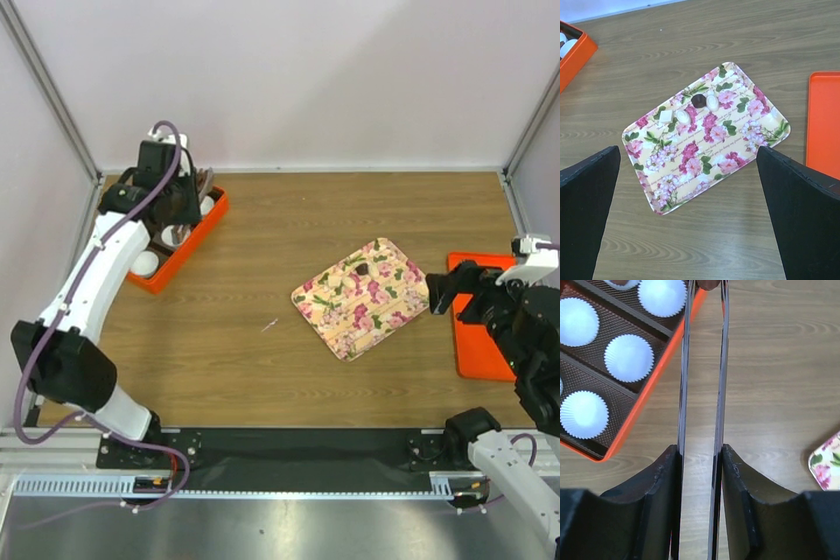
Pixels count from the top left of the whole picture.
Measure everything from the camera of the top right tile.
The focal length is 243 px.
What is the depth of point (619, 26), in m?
0.715
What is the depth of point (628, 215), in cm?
47.8
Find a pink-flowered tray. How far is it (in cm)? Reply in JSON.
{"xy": [671, 181], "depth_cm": 47.3}
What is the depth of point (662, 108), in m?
0.540
